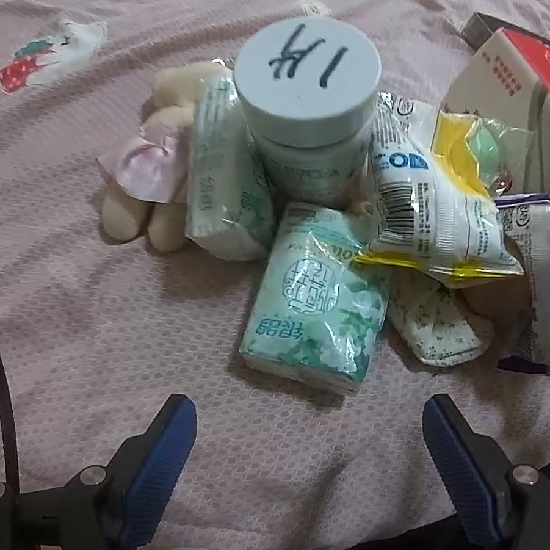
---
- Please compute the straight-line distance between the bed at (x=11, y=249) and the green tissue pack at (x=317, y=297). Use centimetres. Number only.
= 16.0
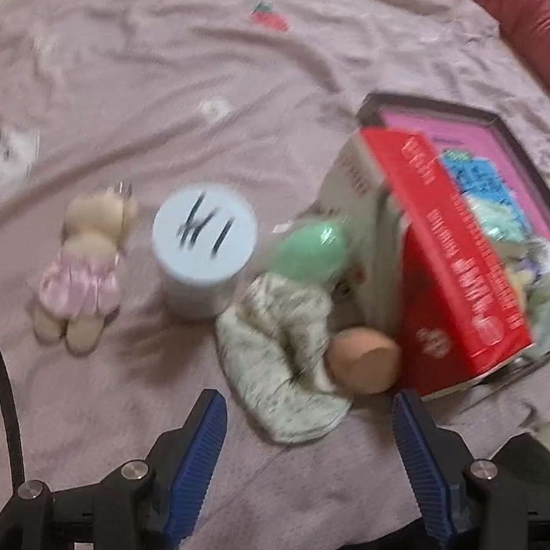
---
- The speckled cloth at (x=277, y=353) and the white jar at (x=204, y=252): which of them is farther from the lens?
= speckled cloth
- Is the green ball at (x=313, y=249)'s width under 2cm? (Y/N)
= N
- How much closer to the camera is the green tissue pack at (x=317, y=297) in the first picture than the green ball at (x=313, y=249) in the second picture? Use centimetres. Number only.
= 8.9
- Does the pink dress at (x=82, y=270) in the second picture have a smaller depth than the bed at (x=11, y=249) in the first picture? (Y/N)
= N
